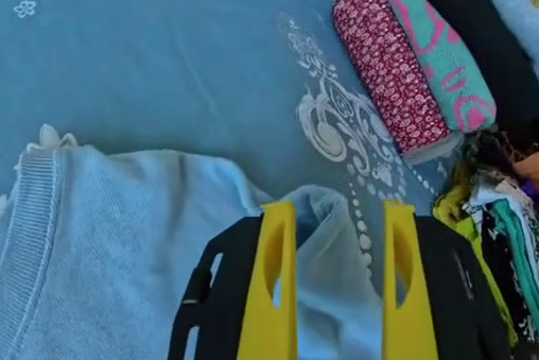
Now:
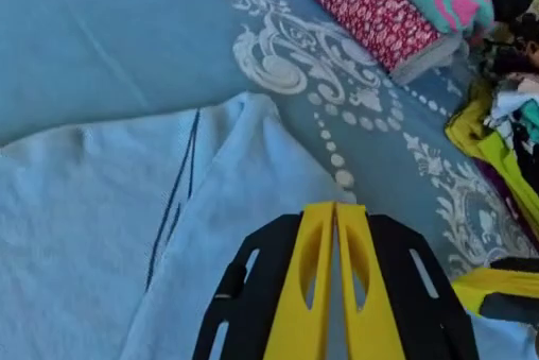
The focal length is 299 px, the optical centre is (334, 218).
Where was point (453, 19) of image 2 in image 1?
[463, 123]
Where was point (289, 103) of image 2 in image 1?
[333, 170]
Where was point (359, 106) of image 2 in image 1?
[378, 180]
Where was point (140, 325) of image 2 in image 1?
hidden
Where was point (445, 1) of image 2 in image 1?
[462, 108]
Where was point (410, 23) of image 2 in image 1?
[429, 118]
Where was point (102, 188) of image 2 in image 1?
[200, 214]
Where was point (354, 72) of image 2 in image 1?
[377, 147]
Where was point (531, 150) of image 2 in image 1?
[494, 237]
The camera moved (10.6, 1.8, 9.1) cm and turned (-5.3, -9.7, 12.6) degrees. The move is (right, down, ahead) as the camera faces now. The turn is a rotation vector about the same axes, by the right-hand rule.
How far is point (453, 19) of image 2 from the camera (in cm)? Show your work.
Same point in image 1: (463, 123)
Lens distortion: too large to triangulate
Depth by eye ≈ 39.6 cm
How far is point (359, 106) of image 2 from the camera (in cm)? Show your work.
Same point in image 1: (378, 180)
Lens distortion: small
Without the rotation = (378, 180) rotated by (5.3, 9.7, -12.6) degrees = (419, 135)
Shift in x = 419 - 359 = 60 px
Pixels from centre = 419 - 334 = 85 px
Depth = (focal length × move right - pixels from centre × move ahead) / shift = (299 × 10.6 - 85 × 9.1) / 60 = (3169.4 - 773.5) / 60 = 2395.9 / 60 = 39.9 cm
